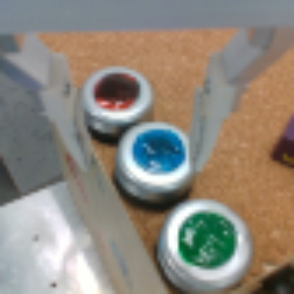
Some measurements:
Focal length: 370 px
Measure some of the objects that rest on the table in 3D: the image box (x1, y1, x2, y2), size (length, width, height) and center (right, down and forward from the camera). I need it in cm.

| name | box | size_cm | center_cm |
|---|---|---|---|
| silver jar with blue lid | [116, 122, 192, 203] | [6.1, 6.0, 4.3] | [0.6, 1.7, 30.7] |
| silver jar with blue lid | [80, 66, 154, 136] | [6.3, 6.2, 4.1] | [-2.8, -3.8, 34.3] |

